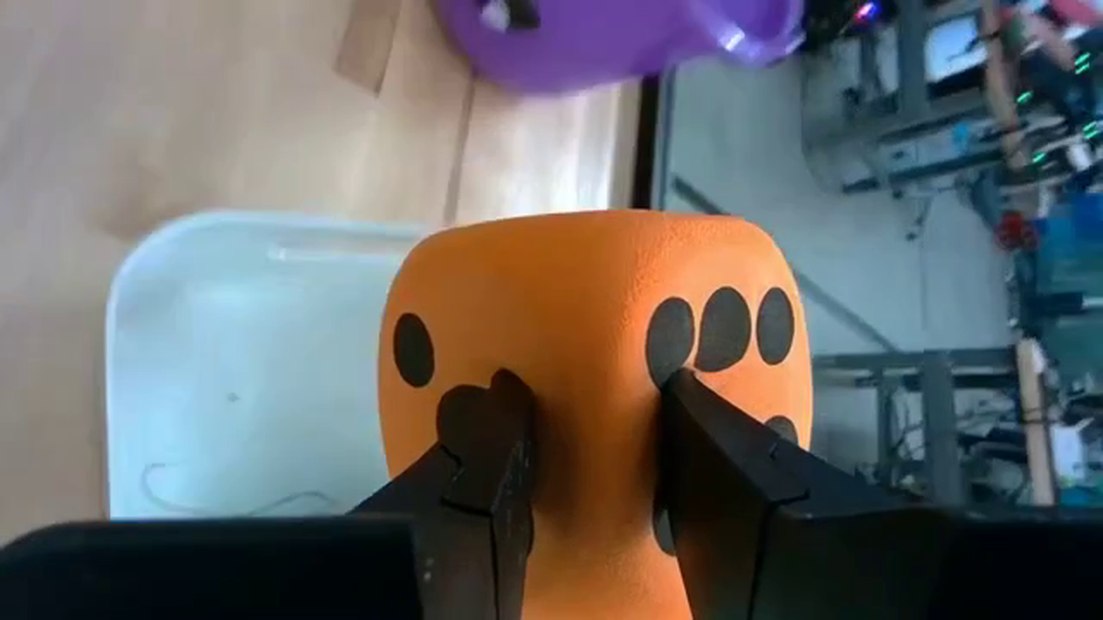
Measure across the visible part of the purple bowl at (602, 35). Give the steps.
Physical size ~ 16.0 cm
Edges: (457, 47), (797, 47)
Size in the image = 797 - 457 = 340 px
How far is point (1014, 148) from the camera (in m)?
2.768
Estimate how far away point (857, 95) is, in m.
3.233
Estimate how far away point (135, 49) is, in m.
0.192
